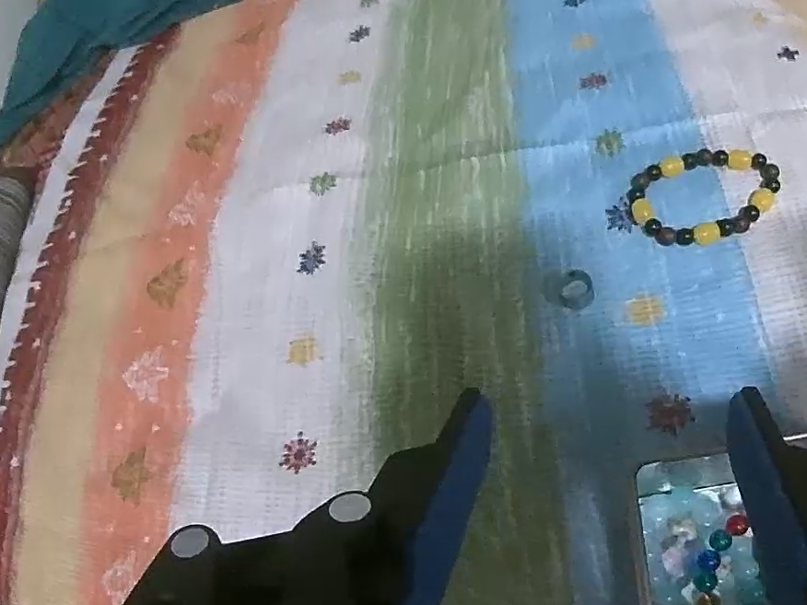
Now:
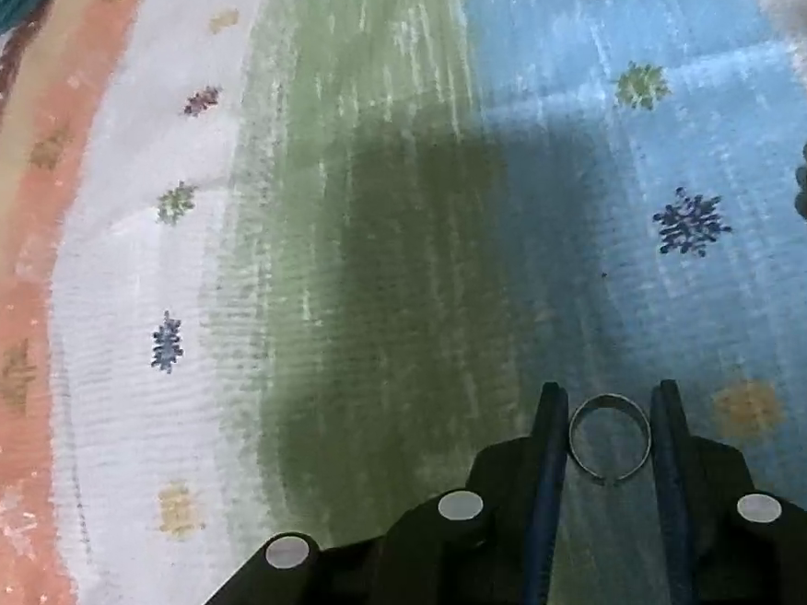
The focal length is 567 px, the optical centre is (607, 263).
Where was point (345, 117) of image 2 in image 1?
[436, 148]
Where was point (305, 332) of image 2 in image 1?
[407, 256]
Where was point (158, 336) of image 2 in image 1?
[305, 255]
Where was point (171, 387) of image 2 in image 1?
[313, 281]
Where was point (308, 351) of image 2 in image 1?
[408, 264]
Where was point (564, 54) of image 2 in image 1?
[567, 123]
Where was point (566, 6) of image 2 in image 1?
[571, 95]
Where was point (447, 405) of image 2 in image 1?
[484, 292]
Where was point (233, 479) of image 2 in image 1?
[350, 329]
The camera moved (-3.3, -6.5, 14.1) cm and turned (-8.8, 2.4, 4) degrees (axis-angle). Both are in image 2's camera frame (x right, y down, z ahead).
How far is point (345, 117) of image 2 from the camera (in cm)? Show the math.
In image 1: (436, 148)
Lens distortion: too large to triangulate
Depth by eye: about 19.4 cm
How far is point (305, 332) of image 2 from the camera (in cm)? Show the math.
In image 1: (407, 256)
Lens distortion: too large to triangulate
Depth by eye: about 16.0 cm
